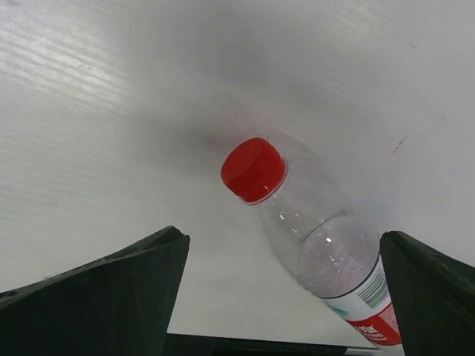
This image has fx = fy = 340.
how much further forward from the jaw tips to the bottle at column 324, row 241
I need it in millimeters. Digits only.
35
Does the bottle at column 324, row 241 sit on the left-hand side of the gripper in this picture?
No
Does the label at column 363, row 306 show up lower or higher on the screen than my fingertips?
Lower
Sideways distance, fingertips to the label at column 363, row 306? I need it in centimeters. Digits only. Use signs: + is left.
-5
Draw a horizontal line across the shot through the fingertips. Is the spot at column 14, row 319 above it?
No
